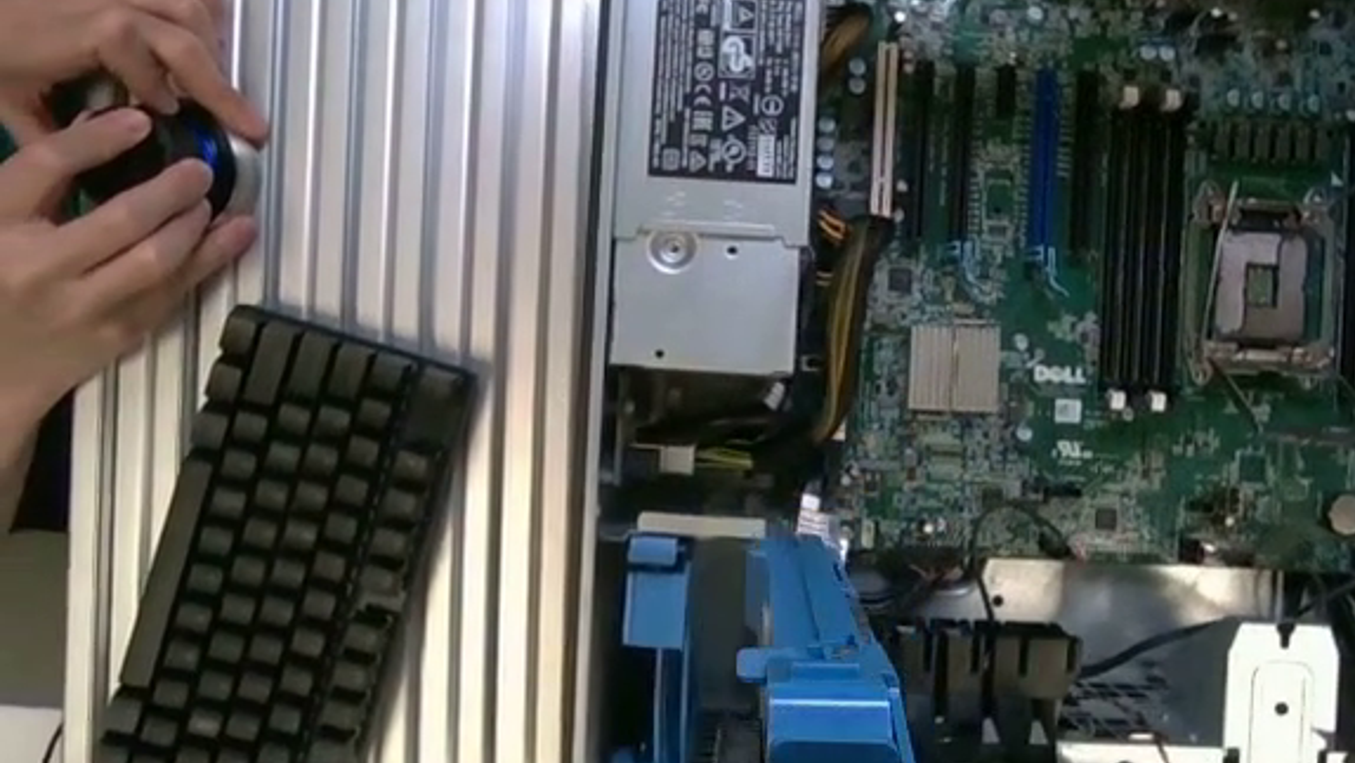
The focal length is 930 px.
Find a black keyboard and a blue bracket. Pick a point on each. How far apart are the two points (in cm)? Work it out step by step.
Black keyboard: at (291, 558), depth ~ 44.8 cm
Blue bracket: at (836, 721), depth ~ 12.5 cm
Difference across the image ~ 23.8 cm
Depth difference = 44.8 - 12.5 = 32.3 cm
Straight-line distance = sqrt(difference across the image**2 + depth difference**2) = sqrt(23.8**2 + 32.3**2) = 40.1 cm
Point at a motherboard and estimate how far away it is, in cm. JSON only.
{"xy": [1150, 315], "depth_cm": 46.7}
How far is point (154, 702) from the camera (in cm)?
45.4
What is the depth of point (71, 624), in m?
0.487
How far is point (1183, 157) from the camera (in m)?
0.465
